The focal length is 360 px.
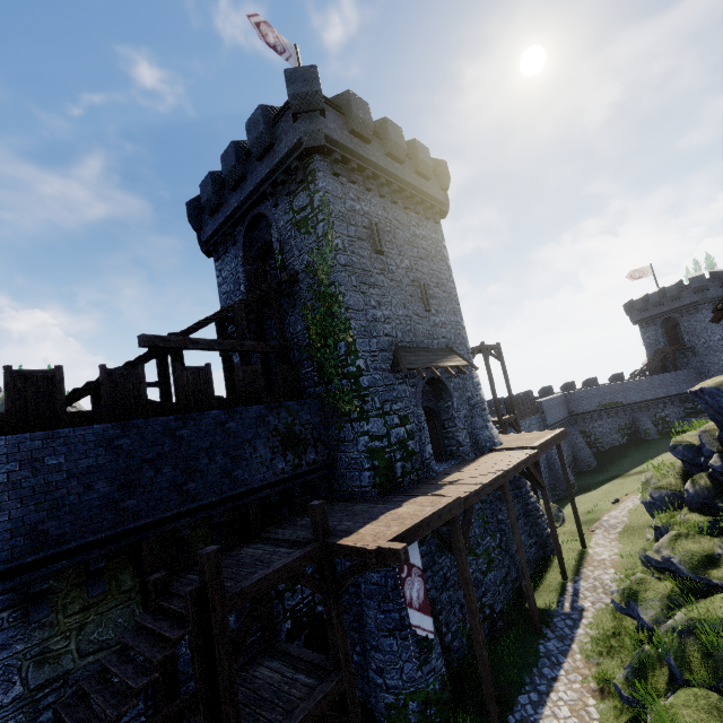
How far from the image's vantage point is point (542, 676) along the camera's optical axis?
1128cm

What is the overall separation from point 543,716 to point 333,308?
13.9 metres

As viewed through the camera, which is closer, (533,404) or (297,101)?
(297,101)

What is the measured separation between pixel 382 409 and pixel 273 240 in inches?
363

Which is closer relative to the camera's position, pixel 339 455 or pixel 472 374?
pixel 339 455

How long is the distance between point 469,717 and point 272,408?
10835mm

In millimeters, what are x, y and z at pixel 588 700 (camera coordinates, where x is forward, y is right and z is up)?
(10102, 6329, -9486)

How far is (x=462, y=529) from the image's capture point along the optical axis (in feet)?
37.1

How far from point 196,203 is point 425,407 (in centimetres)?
1753

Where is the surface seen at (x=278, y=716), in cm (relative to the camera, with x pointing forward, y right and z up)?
(800, -184, -786)

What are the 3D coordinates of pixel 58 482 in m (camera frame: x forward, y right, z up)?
(7.94, -6.66, -2.67)

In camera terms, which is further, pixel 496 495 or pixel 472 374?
pixel 472 374

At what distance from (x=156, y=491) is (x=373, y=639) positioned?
25.7ft

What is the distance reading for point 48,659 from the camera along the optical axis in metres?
7.55

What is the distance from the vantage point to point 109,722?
18.7 feet

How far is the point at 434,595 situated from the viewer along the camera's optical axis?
12.3 m

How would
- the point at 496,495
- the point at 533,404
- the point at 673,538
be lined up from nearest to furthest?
the point at 673,538, the point at 496,495, the point at 533,404

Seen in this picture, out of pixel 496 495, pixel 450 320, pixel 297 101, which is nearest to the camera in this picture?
pixel 297 101

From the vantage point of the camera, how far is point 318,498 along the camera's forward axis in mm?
13797

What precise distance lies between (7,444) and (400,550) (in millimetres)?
8522

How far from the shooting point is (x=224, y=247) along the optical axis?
20000mm

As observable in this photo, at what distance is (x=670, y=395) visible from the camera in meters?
42.2

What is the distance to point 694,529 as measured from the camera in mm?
12406
